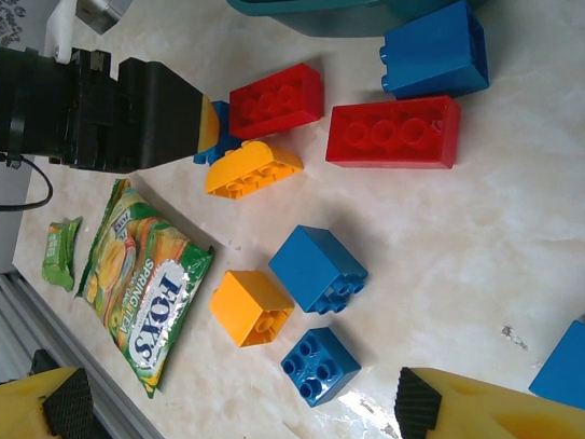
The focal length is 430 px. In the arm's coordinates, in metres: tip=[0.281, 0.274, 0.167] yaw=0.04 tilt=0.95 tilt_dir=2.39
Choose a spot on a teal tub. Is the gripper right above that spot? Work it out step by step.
Teal tub: at (320, 0)
Going straight down, the gripper lands at: (468, 339)
Error right in the image ≈ -0.029 m
Error up in the image ≈ 0.158 m
Image right, in the arm's axes = (cos(yaw), sin(yaw)) = (cos(0.04), sin(0.04)) = (0.999, 0.040)
Image up, in the arm's axes = (-sin(yaw), cos(yaw)) = (-0.040, 0.999)
Move = error right × image right + error up × image up = -0.029 × (0.999, 0.040) + 0.158 × (-0.040, 0.999) = (-0.035, 0.157) m
Goal = tip + move = (0.281, 0.274) + (-0.035, 0.157) = (0.246, 0.431) m
Length of the move = √((-0.035)² + 0.157²) = 0.161 m
Lined up (within 0.02 m)? 0.161 ≥ 0.02, so no
